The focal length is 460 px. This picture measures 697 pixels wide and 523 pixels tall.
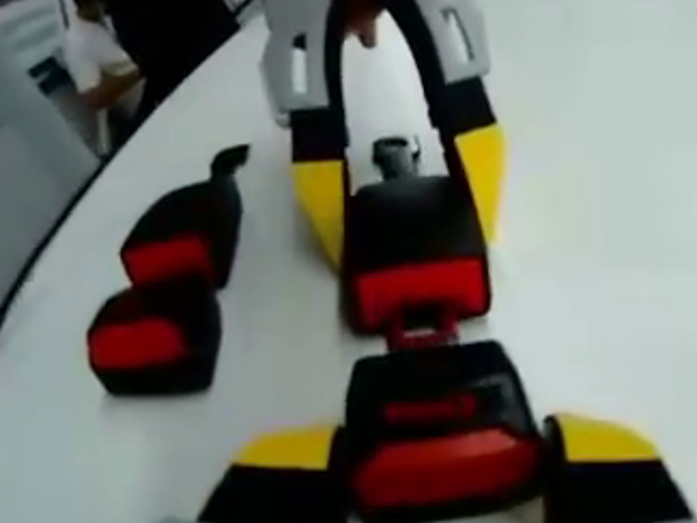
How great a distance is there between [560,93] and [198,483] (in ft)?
1.12

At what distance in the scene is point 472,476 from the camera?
0.09 m

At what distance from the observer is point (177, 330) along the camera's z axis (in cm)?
14.9

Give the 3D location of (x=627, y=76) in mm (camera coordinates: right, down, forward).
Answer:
(238, -160, 316)

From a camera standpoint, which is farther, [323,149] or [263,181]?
[263,181]

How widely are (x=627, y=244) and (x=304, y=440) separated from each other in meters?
0.16

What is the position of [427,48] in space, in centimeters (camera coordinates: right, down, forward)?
(3.0, -8.6, 16.8)

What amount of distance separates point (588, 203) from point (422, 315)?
0.11m

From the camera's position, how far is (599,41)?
0.40m

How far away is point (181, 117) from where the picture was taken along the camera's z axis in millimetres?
434

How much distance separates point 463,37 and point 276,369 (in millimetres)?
149

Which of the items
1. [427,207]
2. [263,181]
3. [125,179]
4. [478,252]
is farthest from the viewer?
[125,179]

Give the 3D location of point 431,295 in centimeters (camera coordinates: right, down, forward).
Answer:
(2.7, 1.2, 14.8)

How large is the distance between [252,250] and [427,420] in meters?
0.14

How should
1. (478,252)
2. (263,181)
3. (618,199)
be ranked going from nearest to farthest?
(478,252), (618,199), (263,181)

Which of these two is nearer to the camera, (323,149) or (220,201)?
(323,149)

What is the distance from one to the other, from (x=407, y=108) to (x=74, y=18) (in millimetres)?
1900

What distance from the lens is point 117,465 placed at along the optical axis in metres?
0.14

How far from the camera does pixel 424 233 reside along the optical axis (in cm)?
15.6

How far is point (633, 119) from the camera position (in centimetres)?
25.6

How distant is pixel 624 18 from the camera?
0.48 meters

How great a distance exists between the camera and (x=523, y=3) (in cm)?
61.2

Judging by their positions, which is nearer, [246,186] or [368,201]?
[368,201]
